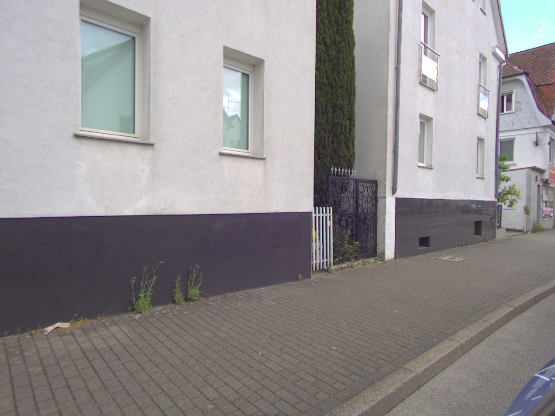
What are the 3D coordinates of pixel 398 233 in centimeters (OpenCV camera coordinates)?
(295, 59, 853)

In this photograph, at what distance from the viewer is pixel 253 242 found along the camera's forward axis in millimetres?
5261

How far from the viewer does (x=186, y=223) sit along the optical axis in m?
4.49

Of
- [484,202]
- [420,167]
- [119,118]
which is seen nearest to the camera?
[119,118]

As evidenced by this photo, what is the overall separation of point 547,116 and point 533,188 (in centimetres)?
456

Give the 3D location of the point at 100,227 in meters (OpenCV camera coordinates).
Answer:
(-1.97, 0.21, 3.78)

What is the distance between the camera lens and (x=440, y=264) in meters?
7.88

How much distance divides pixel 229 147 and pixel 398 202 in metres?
4.98

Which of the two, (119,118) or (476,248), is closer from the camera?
(119,118)

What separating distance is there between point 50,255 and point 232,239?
7.40ft

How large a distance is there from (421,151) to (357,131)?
8.53 feet

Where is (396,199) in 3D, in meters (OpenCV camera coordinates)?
(2.89, -0.20, 8.44)

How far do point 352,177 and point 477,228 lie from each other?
8.23 m

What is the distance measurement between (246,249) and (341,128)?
148 inches

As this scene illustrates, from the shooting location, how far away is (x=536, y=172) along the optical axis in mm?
18835

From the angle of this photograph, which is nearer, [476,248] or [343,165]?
[343,165]

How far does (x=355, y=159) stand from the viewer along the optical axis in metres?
7.72

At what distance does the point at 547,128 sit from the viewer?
66.8 ft

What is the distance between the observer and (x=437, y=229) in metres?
10.1

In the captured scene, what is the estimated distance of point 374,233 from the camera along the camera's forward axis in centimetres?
843

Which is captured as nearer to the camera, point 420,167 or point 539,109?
point 420,167

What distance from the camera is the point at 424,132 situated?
1003 cm

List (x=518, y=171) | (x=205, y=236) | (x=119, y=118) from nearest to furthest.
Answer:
1. (x=119, y=118)
2. (x=205, y=236)
3. (x=518, y=171)
